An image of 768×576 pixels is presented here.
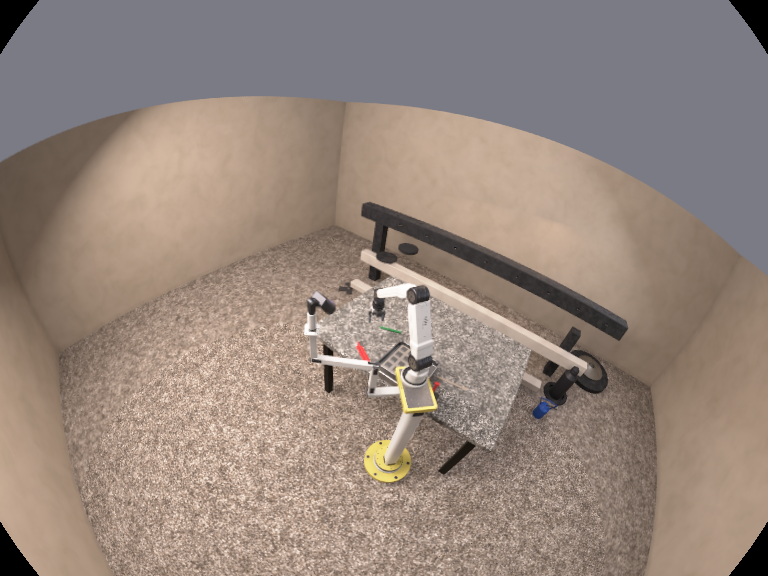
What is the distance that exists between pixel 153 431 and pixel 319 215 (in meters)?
4.25

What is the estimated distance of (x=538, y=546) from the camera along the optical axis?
1146 mm

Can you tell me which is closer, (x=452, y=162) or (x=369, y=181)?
(x=452, y=162)

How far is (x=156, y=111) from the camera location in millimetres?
1753

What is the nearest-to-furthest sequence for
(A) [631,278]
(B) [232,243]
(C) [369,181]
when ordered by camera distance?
(A) [631,278], (B) [232,243], (C) [369,181]

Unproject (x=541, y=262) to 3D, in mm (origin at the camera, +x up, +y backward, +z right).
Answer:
(338, -3165, 2088)

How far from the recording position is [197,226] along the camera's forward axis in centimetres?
293.3

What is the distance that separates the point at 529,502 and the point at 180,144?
4999 mm

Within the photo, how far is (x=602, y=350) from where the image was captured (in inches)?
116.28

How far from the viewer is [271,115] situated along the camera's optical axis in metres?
3.01

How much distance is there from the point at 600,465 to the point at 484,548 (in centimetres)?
153.3

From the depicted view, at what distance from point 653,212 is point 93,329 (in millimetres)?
7015

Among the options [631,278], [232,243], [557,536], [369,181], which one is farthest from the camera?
[369,181]

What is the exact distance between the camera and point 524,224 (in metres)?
3.12

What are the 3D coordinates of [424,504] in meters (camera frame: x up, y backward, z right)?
(-1.578, -1.519, 0.295)

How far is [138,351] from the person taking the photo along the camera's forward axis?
6.727 feet

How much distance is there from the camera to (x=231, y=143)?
277.3 centimetres

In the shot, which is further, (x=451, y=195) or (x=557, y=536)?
(x=451, y=195)

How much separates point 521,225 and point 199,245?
4.32m

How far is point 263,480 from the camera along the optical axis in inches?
58.54

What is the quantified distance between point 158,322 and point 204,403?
4.621 ft

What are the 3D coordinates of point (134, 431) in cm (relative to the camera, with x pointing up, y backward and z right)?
(-124.8, -139.4, -217.0)

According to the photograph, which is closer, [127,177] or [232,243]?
[127,177]
